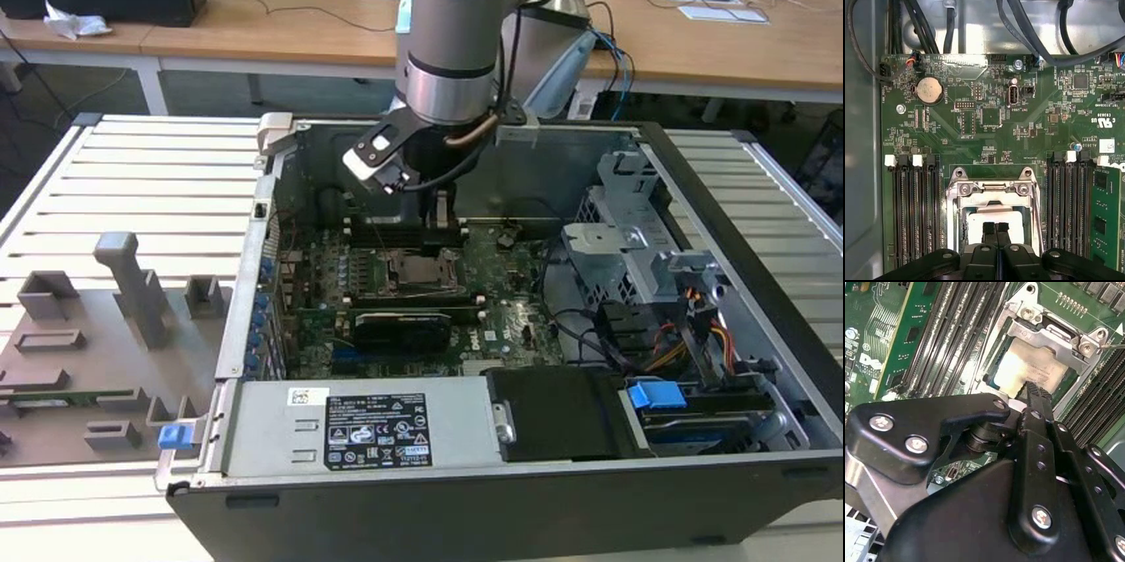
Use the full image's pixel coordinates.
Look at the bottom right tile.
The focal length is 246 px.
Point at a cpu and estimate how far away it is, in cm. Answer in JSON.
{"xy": [1027, 365], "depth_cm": 16.9}
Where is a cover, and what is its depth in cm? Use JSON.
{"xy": [1051, 331], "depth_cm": 16.1}
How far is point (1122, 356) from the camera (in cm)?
17.1
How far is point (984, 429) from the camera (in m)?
0.106
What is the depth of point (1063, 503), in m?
0.080
